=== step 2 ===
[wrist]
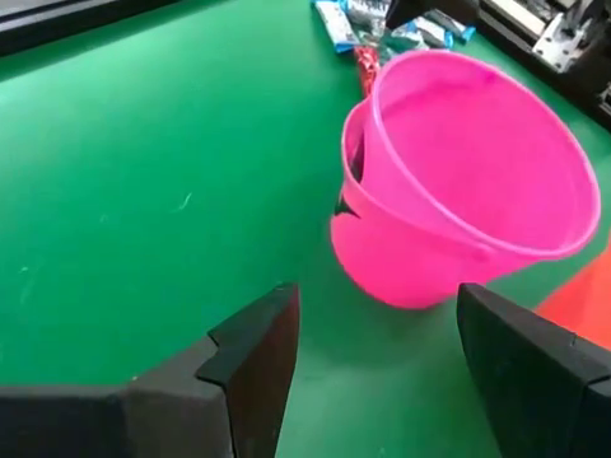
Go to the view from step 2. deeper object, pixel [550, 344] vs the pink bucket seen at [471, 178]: pink bucket seen at [471, 178]
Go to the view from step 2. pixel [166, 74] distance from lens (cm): 33.6
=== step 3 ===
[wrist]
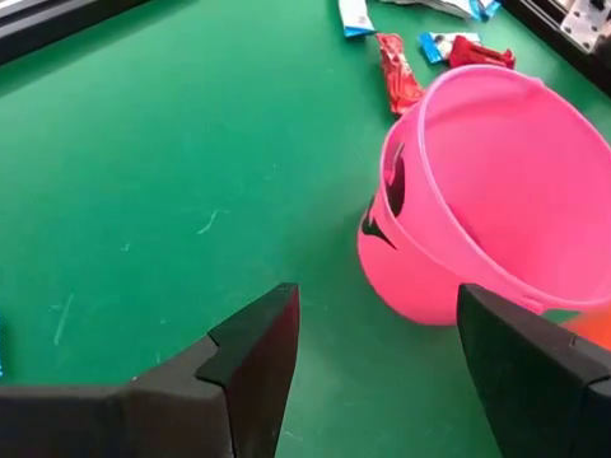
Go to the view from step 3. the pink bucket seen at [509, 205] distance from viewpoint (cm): 29.4
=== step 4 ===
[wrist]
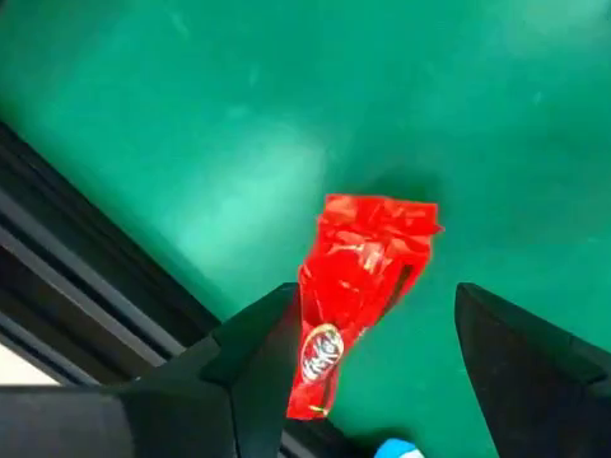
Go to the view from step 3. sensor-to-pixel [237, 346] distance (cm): 7.1
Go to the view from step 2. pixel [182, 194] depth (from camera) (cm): 28.5
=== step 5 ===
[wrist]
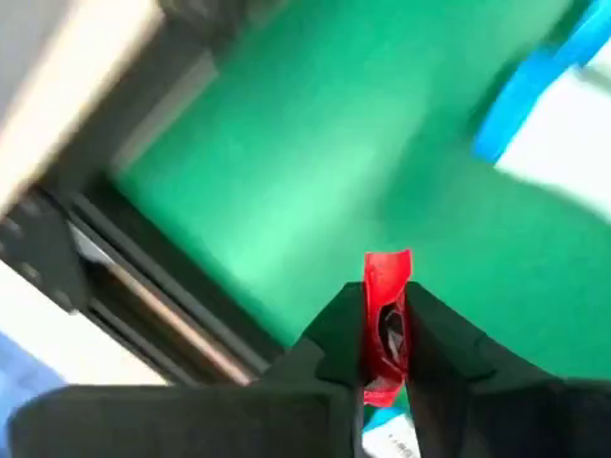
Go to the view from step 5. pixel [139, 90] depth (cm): 16.4
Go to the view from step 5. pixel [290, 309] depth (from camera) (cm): 22.3
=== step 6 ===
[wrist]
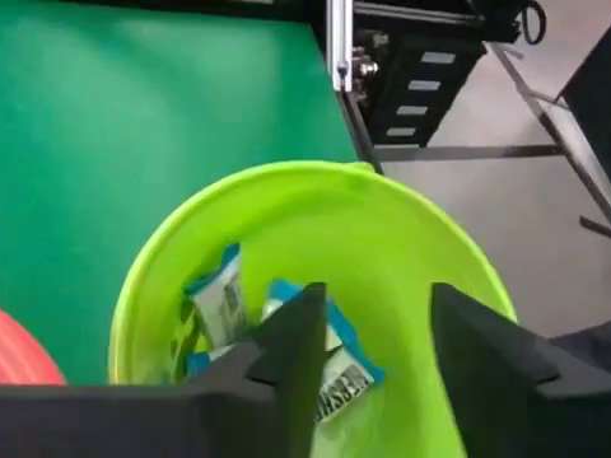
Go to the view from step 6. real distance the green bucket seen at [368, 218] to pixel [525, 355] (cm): 14.2
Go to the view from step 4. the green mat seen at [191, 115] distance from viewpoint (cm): 11.3
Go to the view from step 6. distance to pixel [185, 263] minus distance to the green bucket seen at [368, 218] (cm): -3.0
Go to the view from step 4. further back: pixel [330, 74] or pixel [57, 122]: pixel [57, 122]
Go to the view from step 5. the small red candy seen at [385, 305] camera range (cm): 9.1
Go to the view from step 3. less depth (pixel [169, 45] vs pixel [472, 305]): pixel [472, 305]
